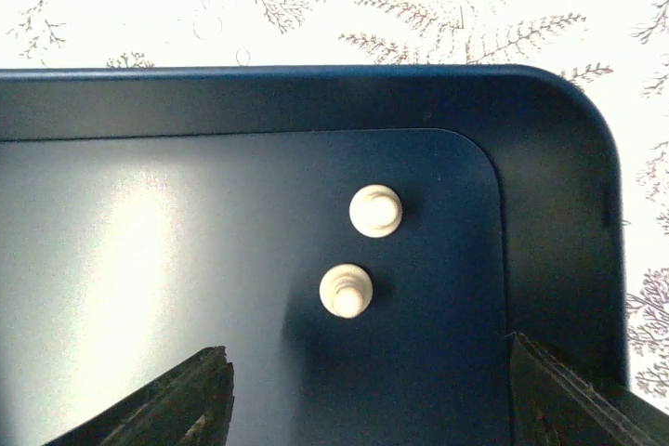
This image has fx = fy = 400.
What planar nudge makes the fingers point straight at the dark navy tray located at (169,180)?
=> left by 6.4cm; up by 3.3cm
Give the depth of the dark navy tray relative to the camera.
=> 11.9cm
